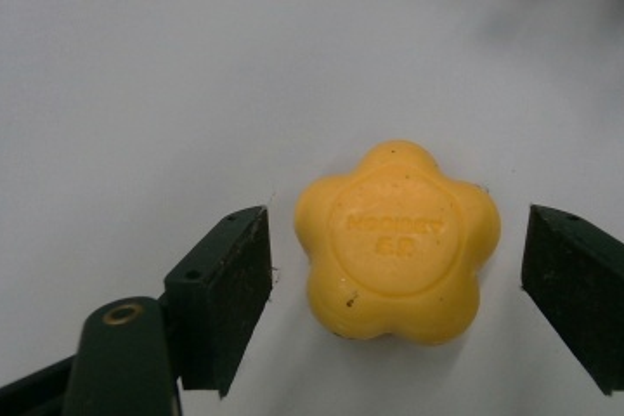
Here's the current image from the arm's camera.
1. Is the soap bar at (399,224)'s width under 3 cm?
no
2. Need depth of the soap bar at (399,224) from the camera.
10.9 cm
